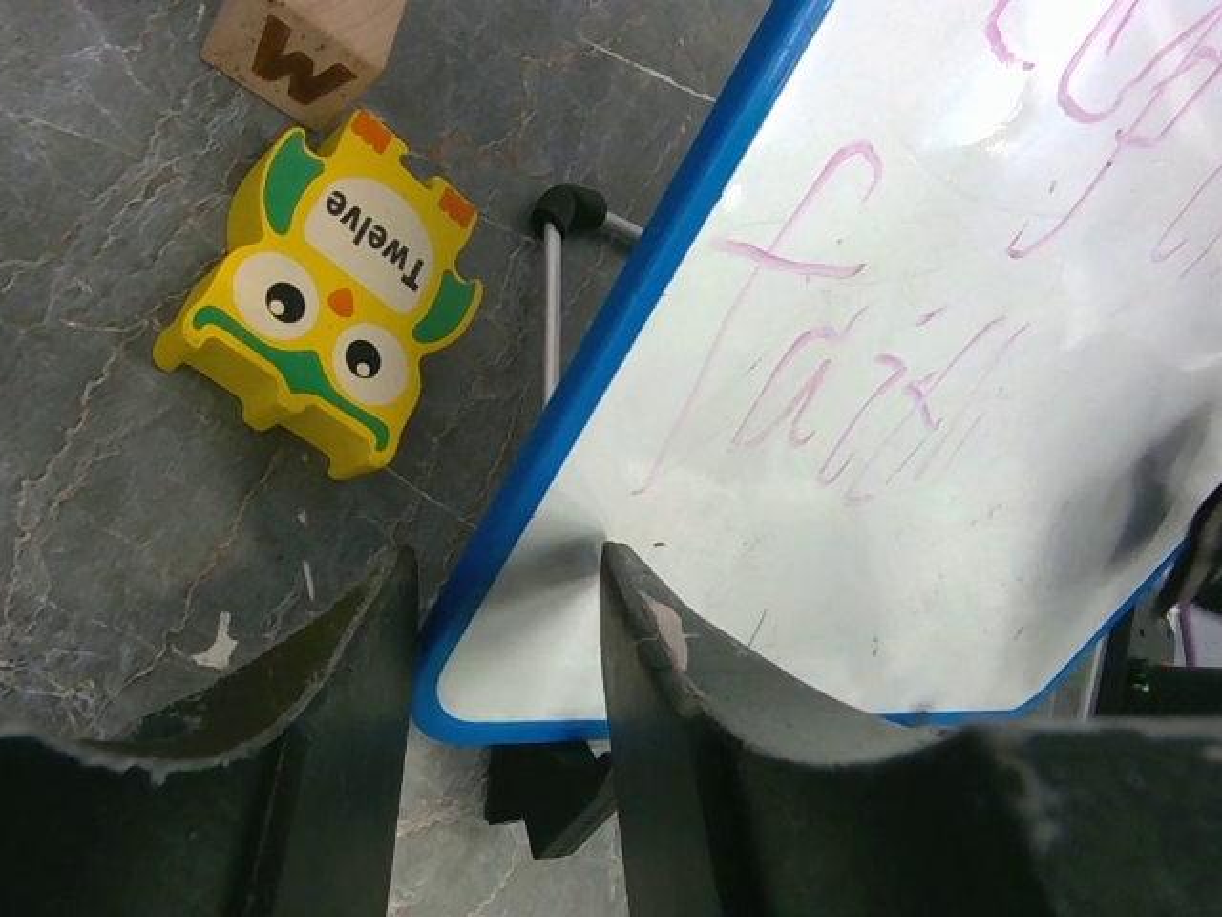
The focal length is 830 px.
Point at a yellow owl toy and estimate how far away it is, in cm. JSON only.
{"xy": [310, 323], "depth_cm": 16.1}
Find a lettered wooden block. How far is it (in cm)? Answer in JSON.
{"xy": [304, 48], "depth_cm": 16.5}
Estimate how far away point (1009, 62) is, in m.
0.13
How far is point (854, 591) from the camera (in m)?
0.20
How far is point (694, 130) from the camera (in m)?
0.29
